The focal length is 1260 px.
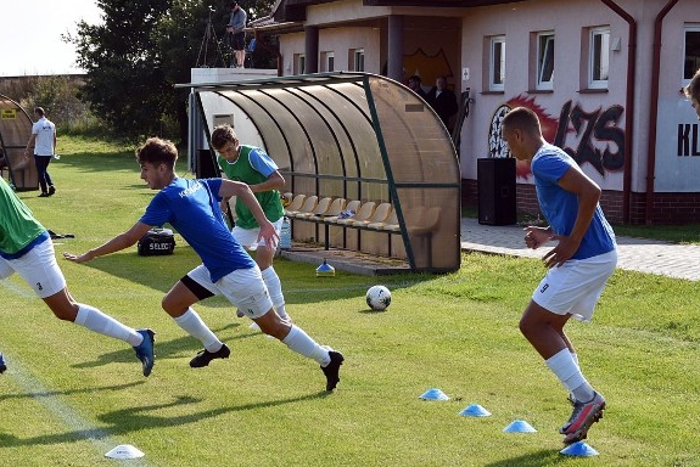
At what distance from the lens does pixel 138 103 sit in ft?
197

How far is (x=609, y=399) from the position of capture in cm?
876

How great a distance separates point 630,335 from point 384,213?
647cm

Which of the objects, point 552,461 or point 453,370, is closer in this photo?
point 552,461

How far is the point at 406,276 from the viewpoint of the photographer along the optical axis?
51.7 ft

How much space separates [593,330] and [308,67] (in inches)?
787

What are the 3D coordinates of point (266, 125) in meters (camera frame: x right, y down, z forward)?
(-1.37, -1.75, 20.48)

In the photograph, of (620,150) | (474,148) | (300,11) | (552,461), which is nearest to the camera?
(552,461)

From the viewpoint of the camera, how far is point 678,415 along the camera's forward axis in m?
8.25

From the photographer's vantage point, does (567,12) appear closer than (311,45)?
Yes

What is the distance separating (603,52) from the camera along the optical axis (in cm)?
2230

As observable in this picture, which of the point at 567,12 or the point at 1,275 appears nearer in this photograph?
the point at 1,275

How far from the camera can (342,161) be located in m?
19.0

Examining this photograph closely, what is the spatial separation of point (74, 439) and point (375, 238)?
10.2 meters

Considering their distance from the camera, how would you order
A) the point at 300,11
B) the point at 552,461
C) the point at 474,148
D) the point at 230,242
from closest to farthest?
the point at 552,461
the point at 230,242
the point at 474,148
the point at 300,11

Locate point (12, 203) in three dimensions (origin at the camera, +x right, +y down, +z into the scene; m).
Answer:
(-2.48, -0.22, 9.22)

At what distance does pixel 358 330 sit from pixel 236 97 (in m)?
9.21

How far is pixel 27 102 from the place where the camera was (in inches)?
2877

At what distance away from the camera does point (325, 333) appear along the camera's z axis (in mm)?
11698

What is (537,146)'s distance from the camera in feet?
23.8

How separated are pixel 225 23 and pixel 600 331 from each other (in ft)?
155

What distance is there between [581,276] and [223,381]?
131 inches

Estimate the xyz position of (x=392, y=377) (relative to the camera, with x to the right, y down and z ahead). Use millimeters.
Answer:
(324, 1098, 9562)
